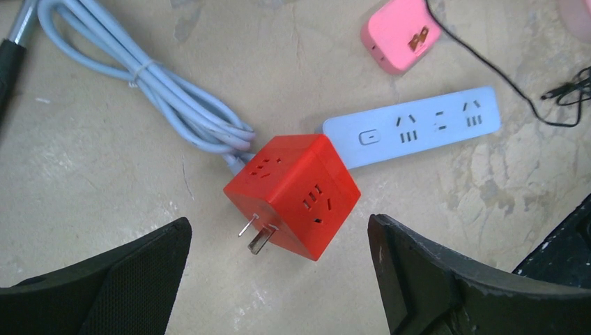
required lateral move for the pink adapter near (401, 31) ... right
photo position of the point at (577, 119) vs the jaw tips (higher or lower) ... higher
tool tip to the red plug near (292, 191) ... 27 mm
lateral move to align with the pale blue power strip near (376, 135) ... right 70 mm
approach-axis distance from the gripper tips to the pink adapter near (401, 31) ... 187 mm
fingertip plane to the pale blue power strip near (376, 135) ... 102 mm
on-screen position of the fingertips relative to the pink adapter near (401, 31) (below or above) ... below
